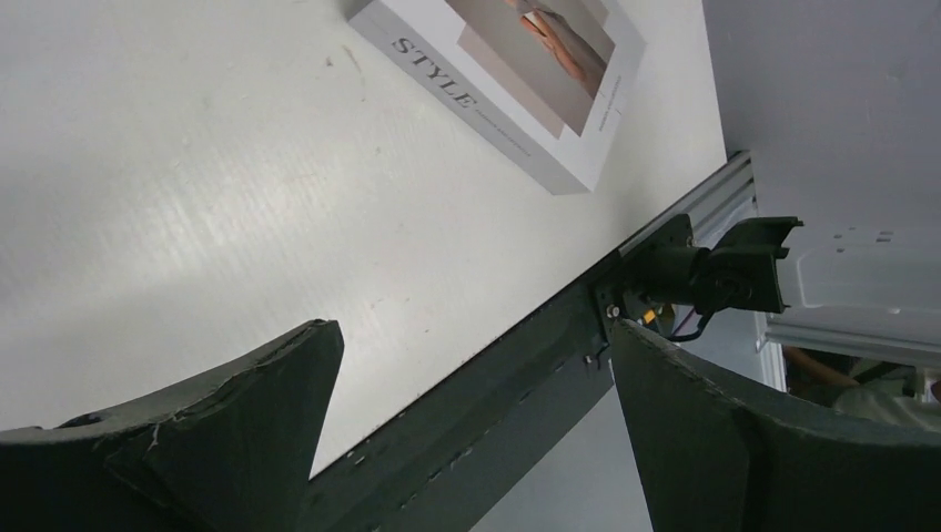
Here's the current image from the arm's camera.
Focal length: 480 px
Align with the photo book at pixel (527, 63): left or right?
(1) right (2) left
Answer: 1
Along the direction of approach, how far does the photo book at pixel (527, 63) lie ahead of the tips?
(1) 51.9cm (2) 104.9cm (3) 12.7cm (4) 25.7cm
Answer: 4
